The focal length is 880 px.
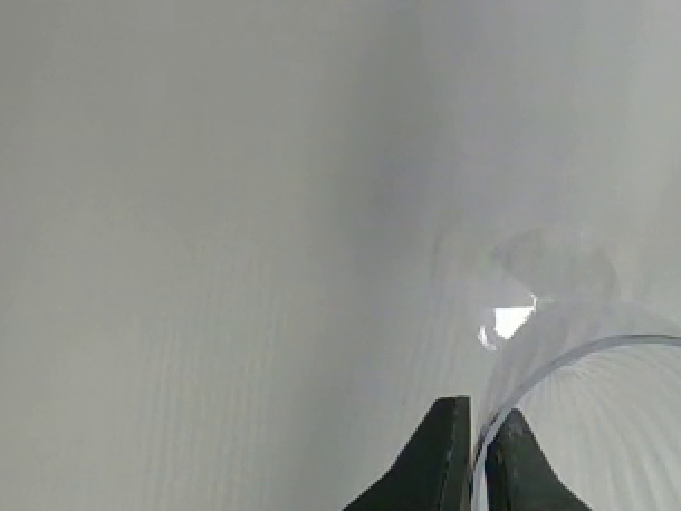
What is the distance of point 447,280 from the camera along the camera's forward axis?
36.4 cm

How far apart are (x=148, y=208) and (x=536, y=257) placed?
0.16 m

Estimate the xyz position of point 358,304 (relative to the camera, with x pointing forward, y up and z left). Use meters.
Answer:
(0.370, -0.021, -0.008)

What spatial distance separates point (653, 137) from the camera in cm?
35.1

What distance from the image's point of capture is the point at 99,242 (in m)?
0.39

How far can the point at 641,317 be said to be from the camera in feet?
1.16

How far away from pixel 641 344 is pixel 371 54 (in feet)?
0.54

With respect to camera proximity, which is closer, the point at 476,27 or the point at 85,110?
the point at 476,27

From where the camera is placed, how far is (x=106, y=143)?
0.38 m

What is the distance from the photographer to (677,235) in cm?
35.0

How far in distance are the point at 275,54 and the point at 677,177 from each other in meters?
0.17

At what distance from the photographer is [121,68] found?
38.1 cm

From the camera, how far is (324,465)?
0.37 meters

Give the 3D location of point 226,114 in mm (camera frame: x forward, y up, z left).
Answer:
(376, 57, 46)

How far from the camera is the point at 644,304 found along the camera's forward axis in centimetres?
35.3

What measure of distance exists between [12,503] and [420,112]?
0.24 metres

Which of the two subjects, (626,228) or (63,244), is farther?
(63,244)

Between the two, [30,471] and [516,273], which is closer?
[516,273]

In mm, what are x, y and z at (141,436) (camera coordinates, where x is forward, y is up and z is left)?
(385, -78, 84)

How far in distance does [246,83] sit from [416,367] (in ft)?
0.45

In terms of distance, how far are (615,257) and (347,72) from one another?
13.5 centimetres
